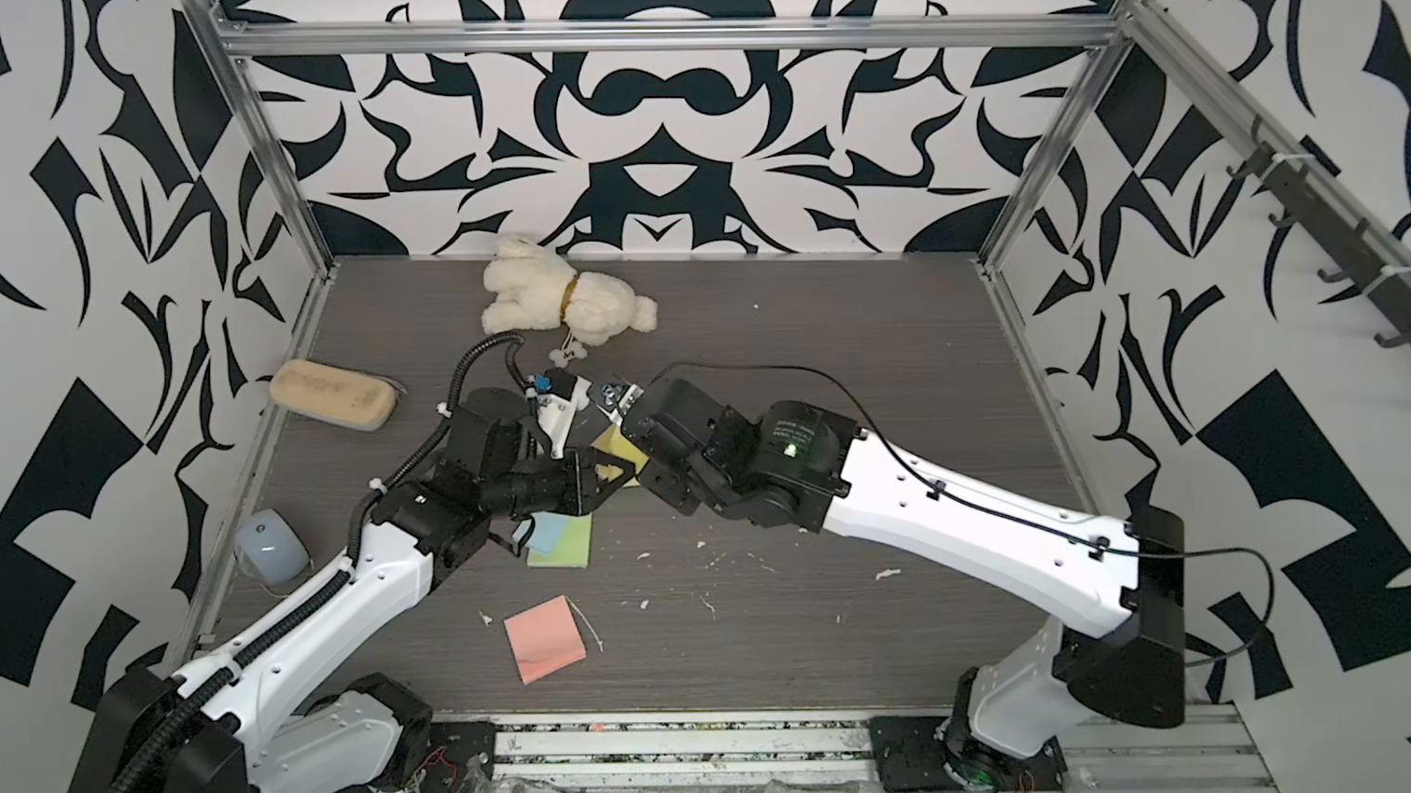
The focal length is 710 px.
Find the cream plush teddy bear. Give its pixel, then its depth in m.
(527, 285), 1.053 m
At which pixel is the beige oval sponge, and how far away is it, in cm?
(356, 398), 99.0 cm
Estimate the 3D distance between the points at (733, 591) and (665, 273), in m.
0.548
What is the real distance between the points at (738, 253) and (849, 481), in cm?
82.8
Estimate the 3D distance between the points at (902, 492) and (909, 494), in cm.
0.5
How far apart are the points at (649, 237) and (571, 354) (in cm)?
27.8
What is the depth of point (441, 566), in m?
0.577
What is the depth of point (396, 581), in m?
0.523
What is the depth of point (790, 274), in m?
1.242
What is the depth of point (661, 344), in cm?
111.1
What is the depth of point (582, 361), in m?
1.084
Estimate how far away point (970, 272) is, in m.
1.229
